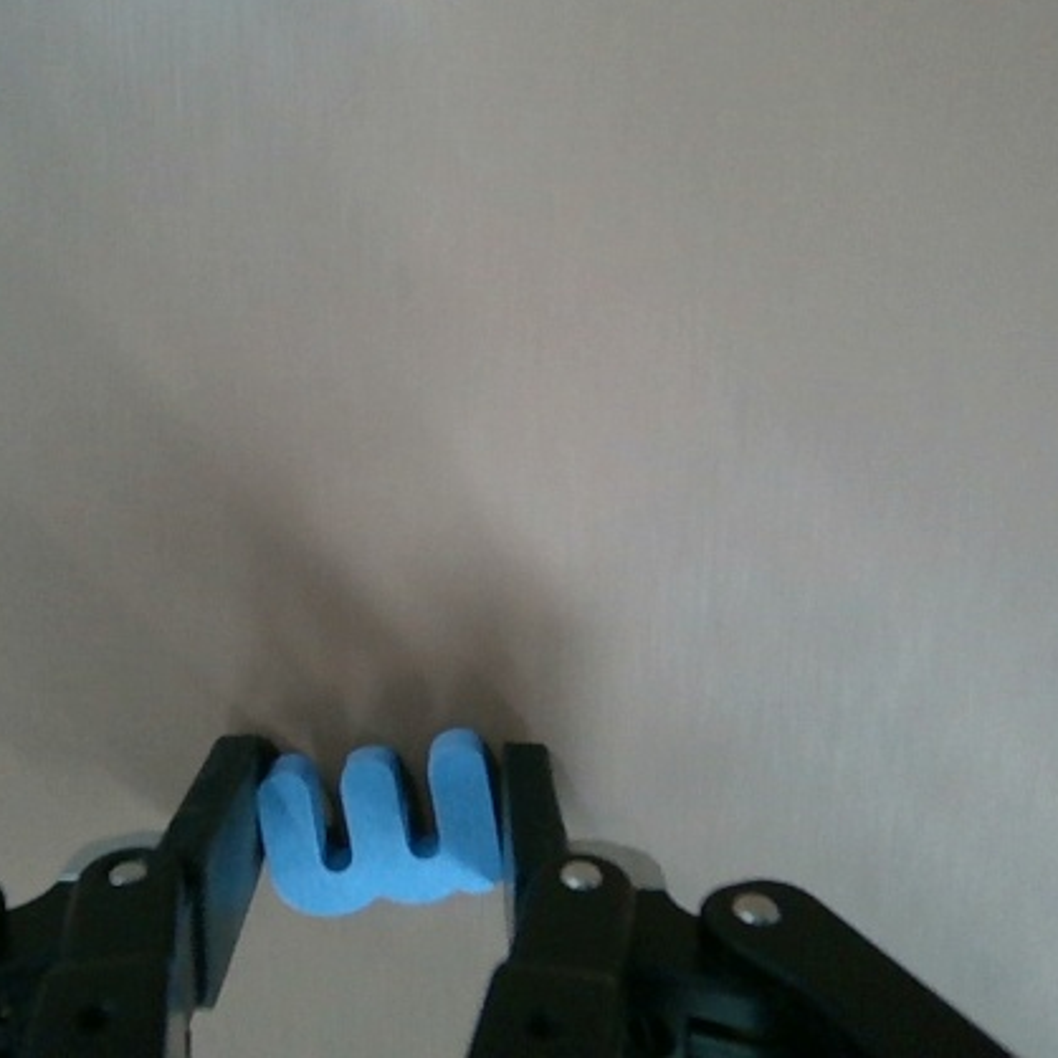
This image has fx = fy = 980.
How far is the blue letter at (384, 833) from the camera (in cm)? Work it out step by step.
Physical span ~ 2.4 cm
Opposite edges: (371, 747), (395, 902)
Apparent span = sqrt((395 - 371)**2 + (902 - 747)**2) = 157 px
Distance = focal length * physical span / apparent span = 980 * 2.4 / 157 = 15.0 cm
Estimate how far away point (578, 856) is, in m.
0.121
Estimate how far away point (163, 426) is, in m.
0.151
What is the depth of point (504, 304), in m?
0.150
